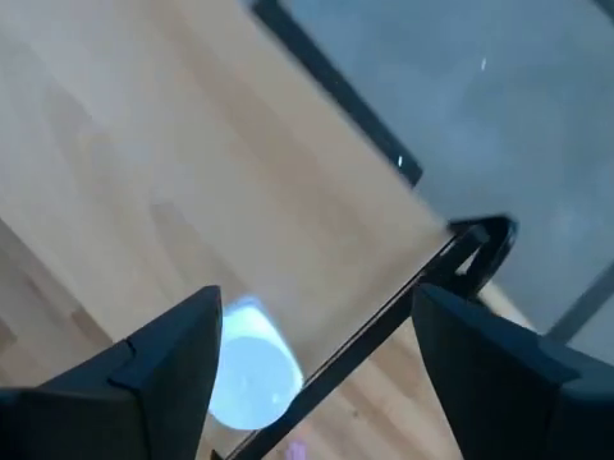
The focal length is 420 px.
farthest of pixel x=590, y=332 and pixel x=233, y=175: pixel x=590, y=332
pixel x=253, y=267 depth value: 25.2 cm
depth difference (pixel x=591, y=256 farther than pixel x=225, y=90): 111.1 cm
